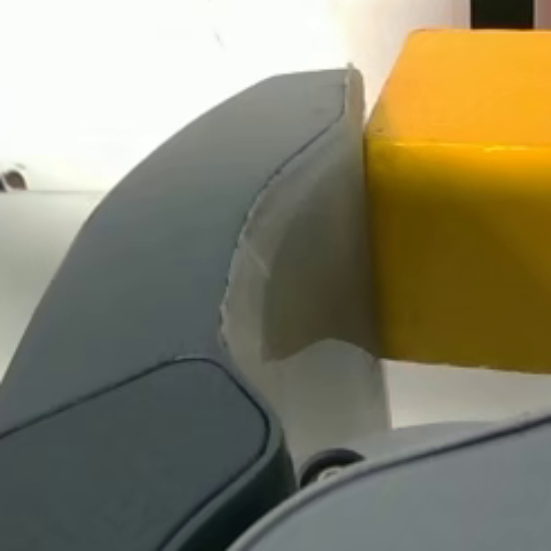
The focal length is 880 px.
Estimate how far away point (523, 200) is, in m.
0.114
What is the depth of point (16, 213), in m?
0.320
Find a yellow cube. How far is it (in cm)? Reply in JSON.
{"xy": [514, 142], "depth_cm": 11.3}
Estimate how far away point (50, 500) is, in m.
0.066
